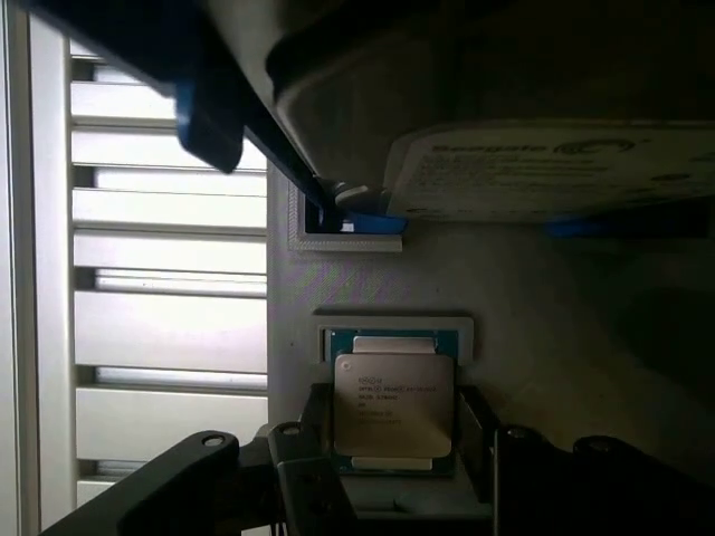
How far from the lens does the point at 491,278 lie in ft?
0.531

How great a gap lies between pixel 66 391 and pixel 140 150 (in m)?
0.102

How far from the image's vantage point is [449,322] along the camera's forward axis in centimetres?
15.5

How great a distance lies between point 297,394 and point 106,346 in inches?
3.16

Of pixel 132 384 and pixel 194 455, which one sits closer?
pixel 194 455

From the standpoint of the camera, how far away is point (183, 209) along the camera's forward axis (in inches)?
6.69

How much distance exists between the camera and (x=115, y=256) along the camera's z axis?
0.173m

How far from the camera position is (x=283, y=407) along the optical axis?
168mm

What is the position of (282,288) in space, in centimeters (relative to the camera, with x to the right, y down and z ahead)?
(-2.8, 0.6, 16.5)

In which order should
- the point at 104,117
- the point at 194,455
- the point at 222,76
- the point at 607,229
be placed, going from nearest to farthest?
the point at 222,76
the point at 194,455
the point at 607,229
the point at 104,117

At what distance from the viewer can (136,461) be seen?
0.589 feet

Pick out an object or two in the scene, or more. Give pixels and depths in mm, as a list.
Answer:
- cpu (393, 405): 148 mm

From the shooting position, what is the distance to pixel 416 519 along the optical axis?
3.11 inches

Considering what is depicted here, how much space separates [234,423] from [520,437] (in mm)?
115

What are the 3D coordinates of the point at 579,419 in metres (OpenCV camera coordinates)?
(0.084, 0.055, 0.165)

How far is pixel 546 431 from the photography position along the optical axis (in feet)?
0.545

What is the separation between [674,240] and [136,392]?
0.701 ft

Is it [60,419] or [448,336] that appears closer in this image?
[448,336]
